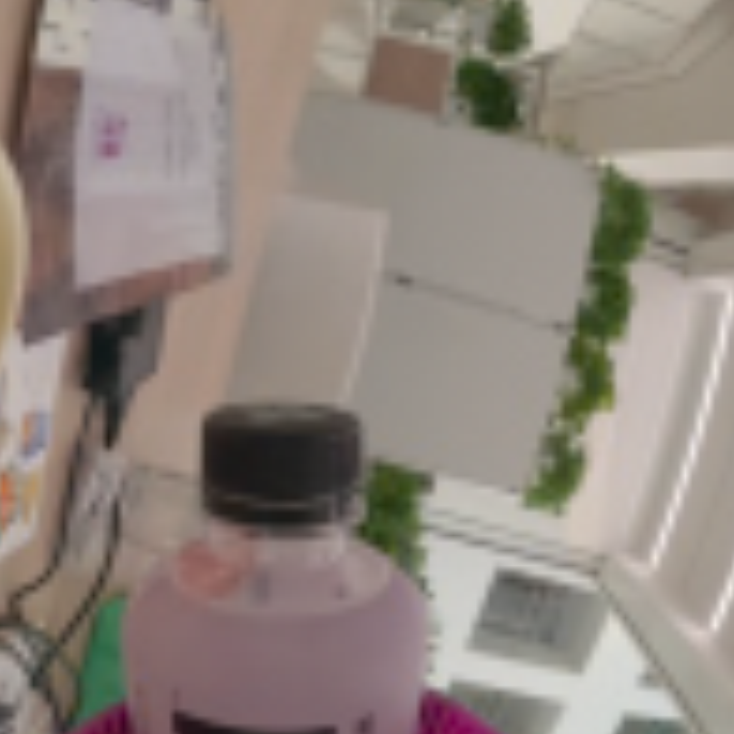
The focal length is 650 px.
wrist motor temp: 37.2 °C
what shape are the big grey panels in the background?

rectangular

Who's closer to the camera, the spot at pixel (730, 288) or the spot at pixel (468, 78)?

The spot at pixel (468, 78)

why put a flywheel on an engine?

It stores rotational energy to smooth out the uneven power pulses.

Compared with the green plant at (602, 325), is the black cap at (288, 468) farther from the camera?

Nope

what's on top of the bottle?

a black cap

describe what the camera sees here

A tilted, blurry view of an office-like room with a black-capped bottle of pinkish-purple liquid up front, and grey panels, green plants, papers and cables behind it.

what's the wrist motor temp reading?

37.2 °C

